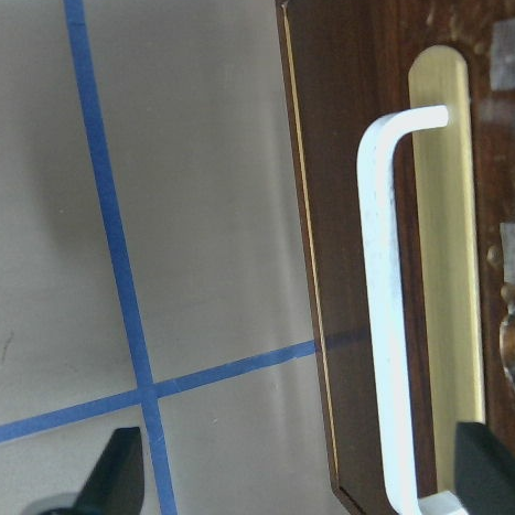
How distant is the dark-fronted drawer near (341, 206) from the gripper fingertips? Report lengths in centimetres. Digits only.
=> 15.6
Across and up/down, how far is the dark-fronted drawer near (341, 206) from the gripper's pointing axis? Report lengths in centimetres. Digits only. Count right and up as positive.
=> [3.5, 6.8]
